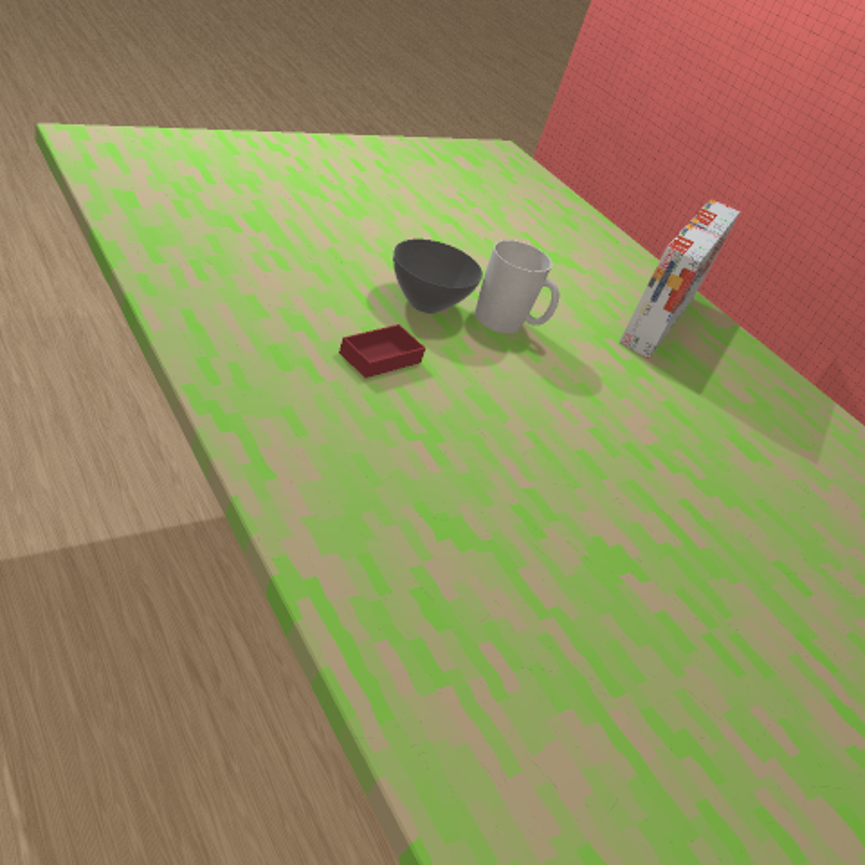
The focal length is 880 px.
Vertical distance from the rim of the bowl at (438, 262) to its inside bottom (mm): 56 mm
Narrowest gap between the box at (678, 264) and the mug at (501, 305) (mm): 128 mm
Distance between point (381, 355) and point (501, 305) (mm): 194 mm
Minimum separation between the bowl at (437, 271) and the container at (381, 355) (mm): 59 mm
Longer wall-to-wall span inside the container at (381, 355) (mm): 84 mm
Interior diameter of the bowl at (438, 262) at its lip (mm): 115 mm
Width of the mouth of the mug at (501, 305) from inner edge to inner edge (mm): 75 mm
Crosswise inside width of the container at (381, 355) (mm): 48 mm
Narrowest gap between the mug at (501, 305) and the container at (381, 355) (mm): 143 mm
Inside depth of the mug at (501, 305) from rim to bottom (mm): 97 mm
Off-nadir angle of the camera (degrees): 53 deg
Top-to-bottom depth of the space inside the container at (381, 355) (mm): 20 mm
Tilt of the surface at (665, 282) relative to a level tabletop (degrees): 90 deg
